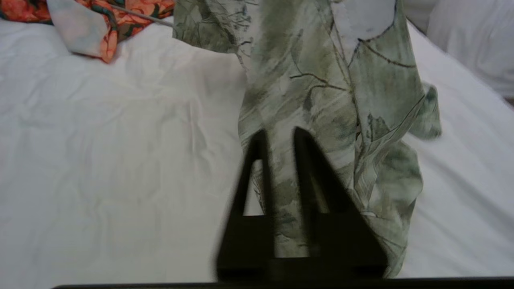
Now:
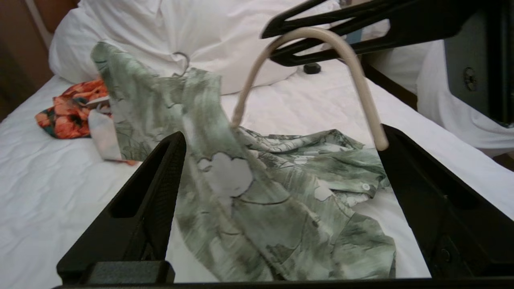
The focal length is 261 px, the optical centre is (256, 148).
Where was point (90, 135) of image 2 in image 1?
[51, 22]
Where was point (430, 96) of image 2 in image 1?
[441, 33]
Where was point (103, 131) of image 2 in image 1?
[67, 17]
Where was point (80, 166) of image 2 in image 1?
[42, 57]
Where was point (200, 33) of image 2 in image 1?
out of view
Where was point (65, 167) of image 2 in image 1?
[21, 56]
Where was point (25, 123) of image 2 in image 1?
out of view
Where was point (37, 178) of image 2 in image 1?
out of view
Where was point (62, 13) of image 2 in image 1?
out of view
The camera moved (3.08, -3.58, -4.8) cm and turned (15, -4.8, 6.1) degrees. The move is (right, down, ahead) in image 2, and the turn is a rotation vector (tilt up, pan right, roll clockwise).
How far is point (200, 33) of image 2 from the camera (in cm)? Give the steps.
In image 1: out of view, so can't triangulate
Depth by eye ≈ 77.8 cm
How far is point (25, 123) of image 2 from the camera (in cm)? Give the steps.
In image 1: out of view, so can't triangulate
Depth by eye ≈ 75.1 cm
